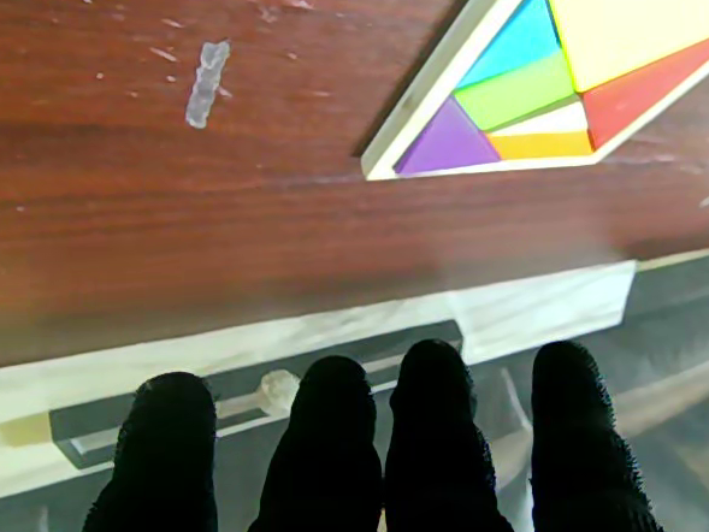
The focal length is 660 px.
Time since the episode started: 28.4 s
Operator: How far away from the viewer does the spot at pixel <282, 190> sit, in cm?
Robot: About 36.0 cm from the camera.
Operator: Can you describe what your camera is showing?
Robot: I see a reddish-brown wooden table with a pale frame of colourful geometric pieces at the top right, a small translucent strip at the top left, and four dark fingers along the bottom edge.
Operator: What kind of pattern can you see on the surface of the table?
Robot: The table has a streaky wood grain, with a few pale scuffs and specks.
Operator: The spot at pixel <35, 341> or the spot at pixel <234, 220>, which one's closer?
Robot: The closer one is the spot at pixel <234, 220>.
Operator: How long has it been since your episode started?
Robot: It has been 28.4 seconds since the episode started.
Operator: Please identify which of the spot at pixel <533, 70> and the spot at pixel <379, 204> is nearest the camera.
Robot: That would be the spot at pixel <533, 70>.
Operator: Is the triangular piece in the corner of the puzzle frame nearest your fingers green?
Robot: No, the triangular piece in that corner is purple.
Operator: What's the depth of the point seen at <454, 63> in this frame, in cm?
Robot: I'd say 25.8 cm.
